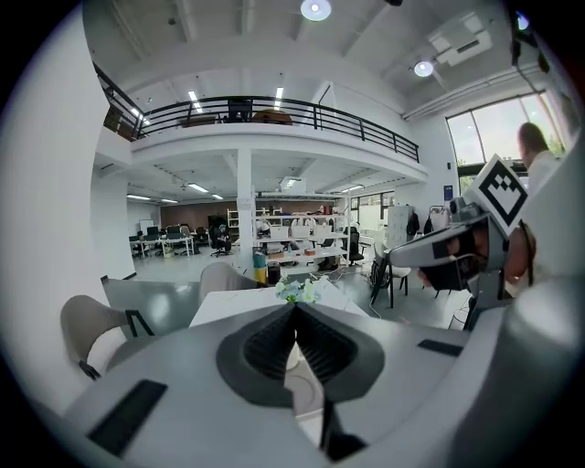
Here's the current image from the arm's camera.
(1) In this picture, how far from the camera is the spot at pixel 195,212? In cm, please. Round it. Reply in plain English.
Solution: The distance from the camera to the spot at pixel 195,212 is 549 cm.
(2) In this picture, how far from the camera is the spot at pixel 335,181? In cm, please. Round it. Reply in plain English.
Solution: The distance from the camera to the spot at pixel 335,181 is 506 cm.
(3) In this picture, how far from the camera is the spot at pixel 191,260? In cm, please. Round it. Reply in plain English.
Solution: The distance from the camera to the spot at pixel 191,260 is 410 cm.
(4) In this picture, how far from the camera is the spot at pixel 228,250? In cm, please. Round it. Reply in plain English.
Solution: The distance from the camera to the spot at pixel 228,250 is 519 cm.
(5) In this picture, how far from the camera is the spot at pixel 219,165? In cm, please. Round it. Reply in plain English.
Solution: The distance from the camera to the spot at pixel 219,165 is 324 cm.
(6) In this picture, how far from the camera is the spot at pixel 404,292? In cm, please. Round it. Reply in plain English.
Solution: The distance from the camera to the spot at pixel 404,292 is 167 cm.
